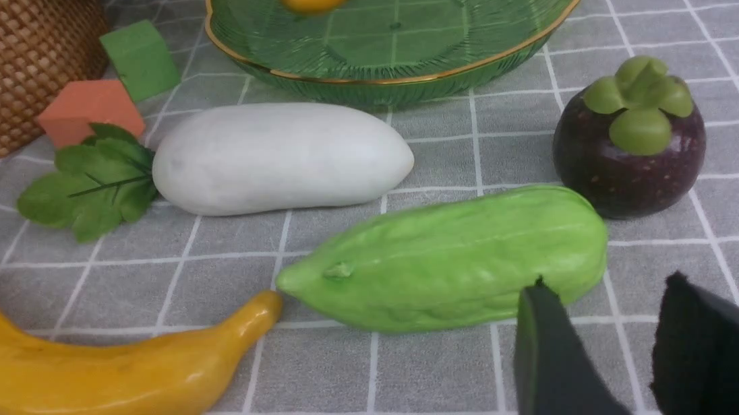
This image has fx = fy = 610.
[request] Where along the depth axis is the white radish, counting from the camera?
[reply] roughly 11.0 inches
[request] How long does the white radish measure from end to end?
[reply] roughly 4.9 inches
[request] How wide is the white radish from the gripper's point of view?
[reply] roughly 2.1 inches
